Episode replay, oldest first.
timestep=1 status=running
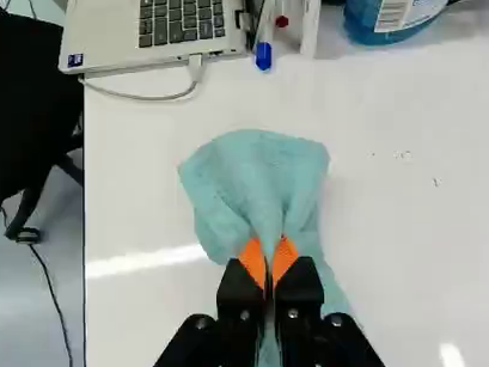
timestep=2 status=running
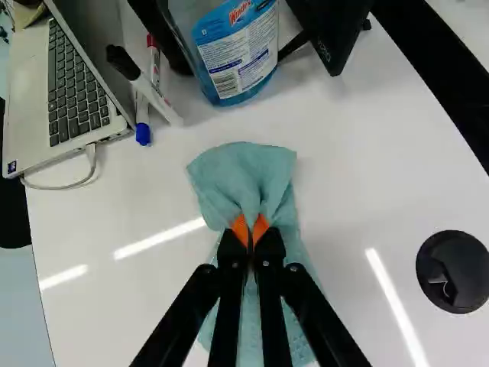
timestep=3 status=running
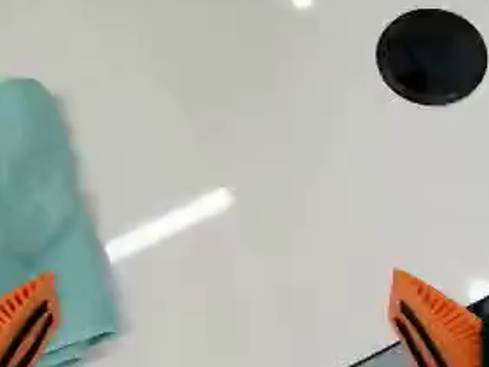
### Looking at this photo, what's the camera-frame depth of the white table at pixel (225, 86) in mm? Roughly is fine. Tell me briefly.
Somewhere near 362 mm.

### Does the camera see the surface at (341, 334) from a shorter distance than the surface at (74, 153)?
yes

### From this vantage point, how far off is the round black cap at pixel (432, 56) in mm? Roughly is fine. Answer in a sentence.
The round black cap at pixel (432, 56) sits about 355 mm away.

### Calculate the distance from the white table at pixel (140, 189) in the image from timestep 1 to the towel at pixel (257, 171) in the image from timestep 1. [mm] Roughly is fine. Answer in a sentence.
They're about 160 mm apart.

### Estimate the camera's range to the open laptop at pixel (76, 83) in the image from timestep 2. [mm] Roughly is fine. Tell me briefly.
About 278 mm from the camera.

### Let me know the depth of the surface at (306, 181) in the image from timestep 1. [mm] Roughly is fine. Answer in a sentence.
The surface at (306, 181) in the image from timestep 1 sits about 190 mm away.

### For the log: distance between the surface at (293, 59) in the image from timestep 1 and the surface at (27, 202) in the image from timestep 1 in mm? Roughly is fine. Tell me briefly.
Around 1135 mm.

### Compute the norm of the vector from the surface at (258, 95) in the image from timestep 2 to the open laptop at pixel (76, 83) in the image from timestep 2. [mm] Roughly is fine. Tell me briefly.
Roughly 288 mm.

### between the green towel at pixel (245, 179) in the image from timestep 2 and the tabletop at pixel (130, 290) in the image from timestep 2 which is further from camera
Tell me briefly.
The tabletop.

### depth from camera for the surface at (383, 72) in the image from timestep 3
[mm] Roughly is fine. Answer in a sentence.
That's 355 mm.

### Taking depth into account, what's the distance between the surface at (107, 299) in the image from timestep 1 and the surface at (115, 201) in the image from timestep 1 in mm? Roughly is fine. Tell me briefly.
Close to 93 mm.

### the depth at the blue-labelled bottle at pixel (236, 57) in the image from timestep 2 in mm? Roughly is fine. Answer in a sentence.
It's roughly 187 mm from the lens.

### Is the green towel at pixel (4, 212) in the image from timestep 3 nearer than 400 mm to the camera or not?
yes

